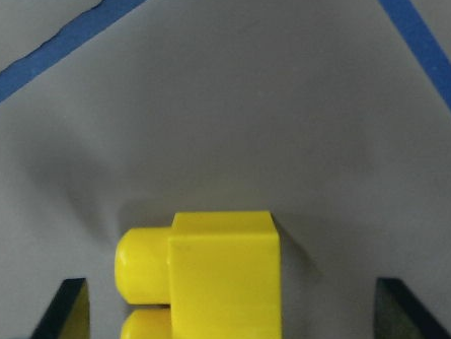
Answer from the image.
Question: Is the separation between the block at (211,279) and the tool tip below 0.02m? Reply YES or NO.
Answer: YES

